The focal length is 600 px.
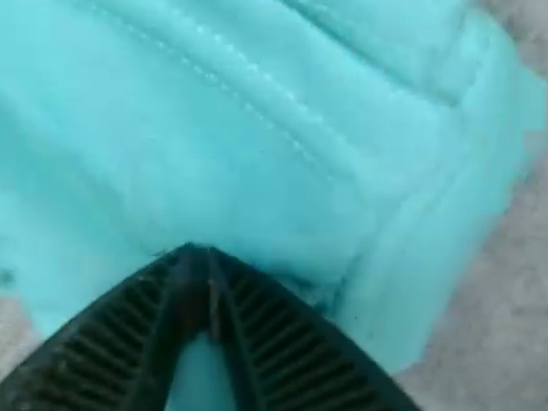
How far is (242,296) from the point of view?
0.373 ft

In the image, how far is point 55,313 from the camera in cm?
13.0

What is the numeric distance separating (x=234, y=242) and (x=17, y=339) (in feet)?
0.18

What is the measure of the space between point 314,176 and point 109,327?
5.2 centimetres

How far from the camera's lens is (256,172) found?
0.414ft

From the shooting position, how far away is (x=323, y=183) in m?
0.13

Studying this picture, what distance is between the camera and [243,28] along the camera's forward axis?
4.62 inches

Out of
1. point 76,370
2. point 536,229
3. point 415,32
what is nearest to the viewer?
point 76,370

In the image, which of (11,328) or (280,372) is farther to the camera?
(11,328)

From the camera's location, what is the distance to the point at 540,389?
0.514ft

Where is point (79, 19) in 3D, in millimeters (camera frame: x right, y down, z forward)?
(-39, -37, 117)

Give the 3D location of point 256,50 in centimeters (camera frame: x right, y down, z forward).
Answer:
(-0.3, -3.1, 11.9)

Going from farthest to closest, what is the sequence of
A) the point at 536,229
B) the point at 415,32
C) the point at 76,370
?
the point at 536,229, the point at 415,32, the point at 76,370

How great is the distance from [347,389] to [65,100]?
0.08 m

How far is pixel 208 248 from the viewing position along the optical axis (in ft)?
0.42

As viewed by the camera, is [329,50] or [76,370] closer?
[76,370]

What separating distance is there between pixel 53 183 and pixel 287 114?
5.2 cm

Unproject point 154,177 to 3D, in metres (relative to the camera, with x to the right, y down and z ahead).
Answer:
(-0.026, -0.006, 0.126)

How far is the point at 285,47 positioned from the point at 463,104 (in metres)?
0.04

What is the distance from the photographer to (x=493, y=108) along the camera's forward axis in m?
0.12

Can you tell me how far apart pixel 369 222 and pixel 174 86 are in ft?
0.16

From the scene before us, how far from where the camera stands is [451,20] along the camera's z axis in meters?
0.12

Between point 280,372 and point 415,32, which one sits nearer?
point 280,372
